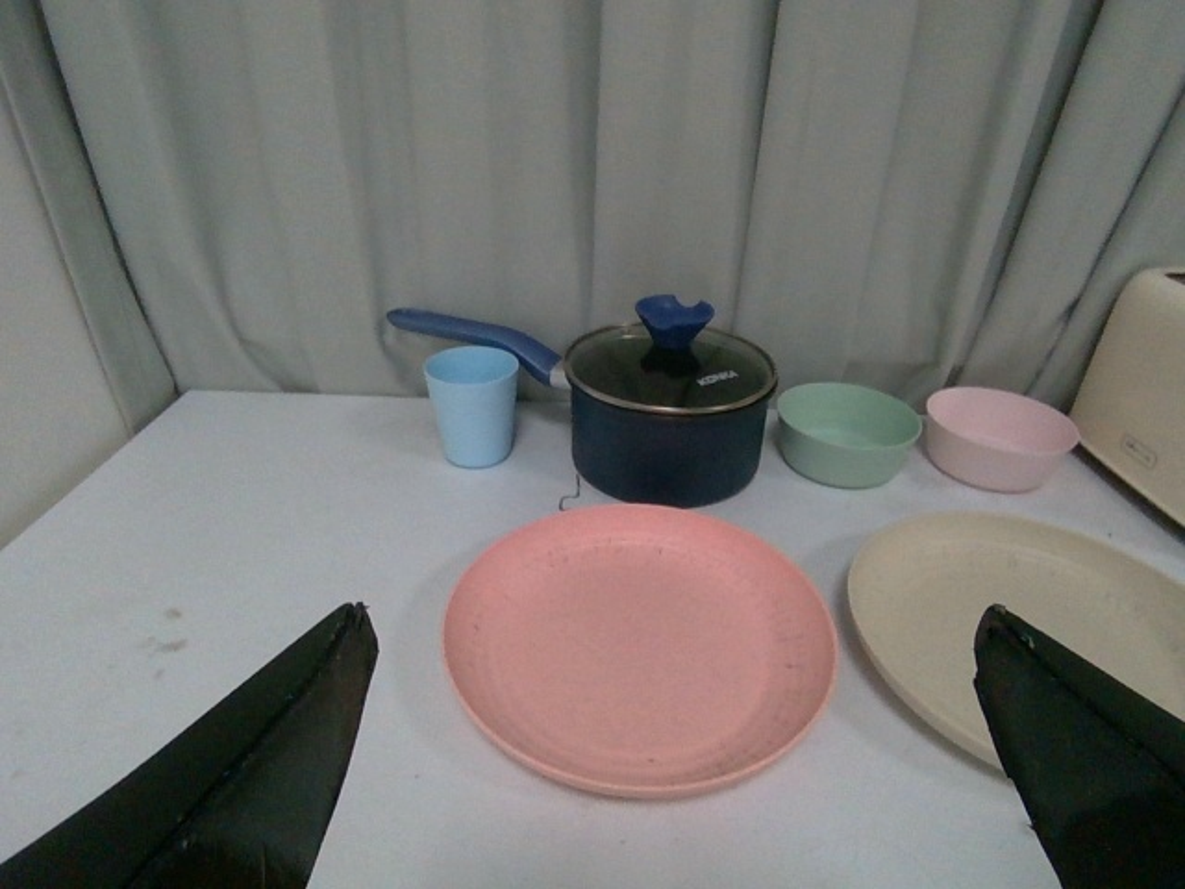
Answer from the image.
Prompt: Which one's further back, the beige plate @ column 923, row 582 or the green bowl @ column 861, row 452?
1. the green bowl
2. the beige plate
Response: 1

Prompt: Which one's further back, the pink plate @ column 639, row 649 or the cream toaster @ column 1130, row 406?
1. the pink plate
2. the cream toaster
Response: 2

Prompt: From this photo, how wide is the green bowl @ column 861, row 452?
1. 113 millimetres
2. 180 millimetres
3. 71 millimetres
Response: 1

